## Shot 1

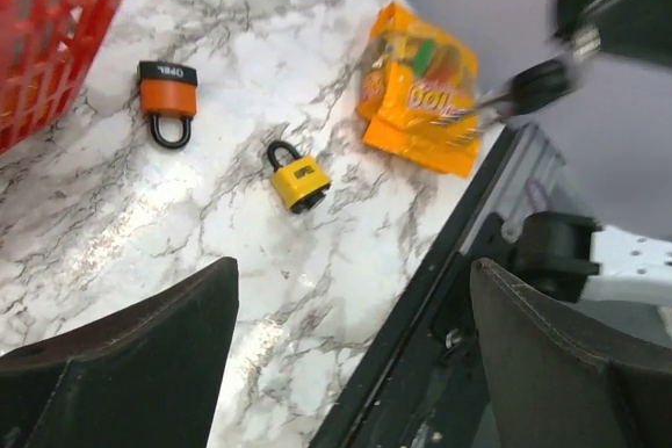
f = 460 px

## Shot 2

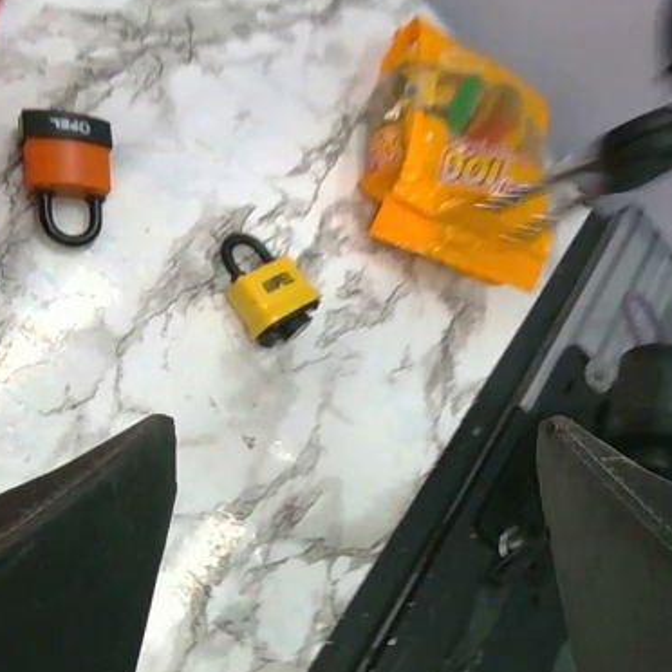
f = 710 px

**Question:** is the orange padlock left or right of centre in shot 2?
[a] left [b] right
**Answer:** [a] left

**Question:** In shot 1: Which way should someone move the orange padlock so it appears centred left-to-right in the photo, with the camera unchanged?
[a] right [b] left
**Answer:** [a] right

